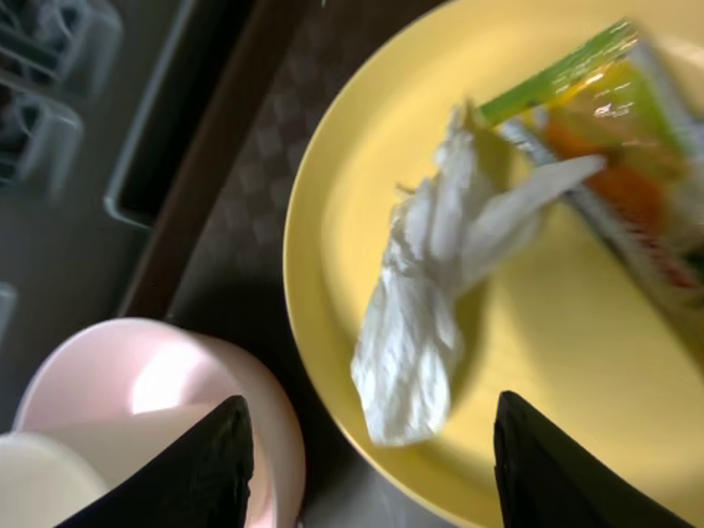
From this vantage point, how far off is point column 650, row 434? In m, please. Depth: 0.149 m.
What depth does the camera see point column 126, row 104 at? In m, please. It's 0.187 m away.
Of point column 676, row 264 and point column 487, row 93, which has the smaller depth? Looks like point column 676, row 264.
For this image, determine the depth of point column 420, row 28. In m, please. 0.168 m or so.
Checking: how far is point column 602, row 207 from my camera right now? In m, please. Roughly 0.152 m.
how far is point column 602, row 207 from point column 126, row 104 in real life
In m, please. Just about 0.178 m.
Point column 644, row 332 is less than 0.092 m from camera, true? no
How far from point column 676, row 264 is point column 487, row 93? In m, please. That's roughly 0.085 m.
